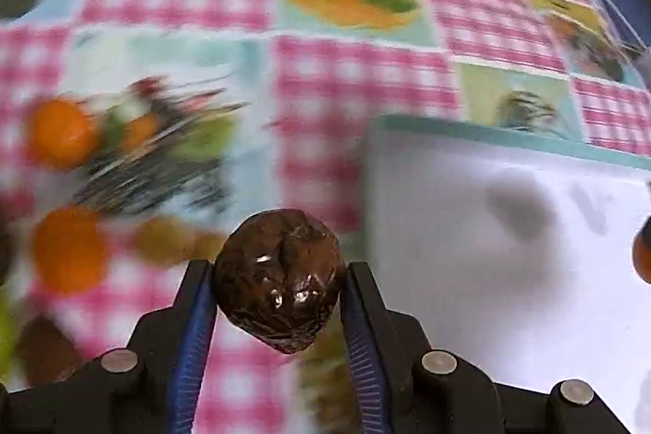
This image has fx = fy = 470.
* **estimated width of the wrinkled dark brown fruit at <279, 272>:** 1.2 inches
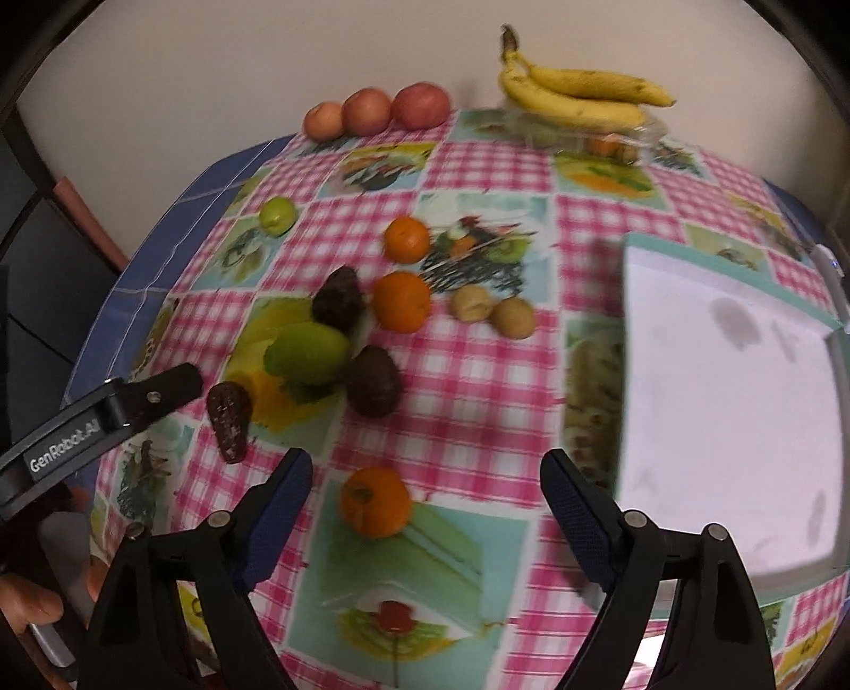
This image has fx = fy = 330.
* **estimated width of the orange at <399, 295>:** 1.4 inches
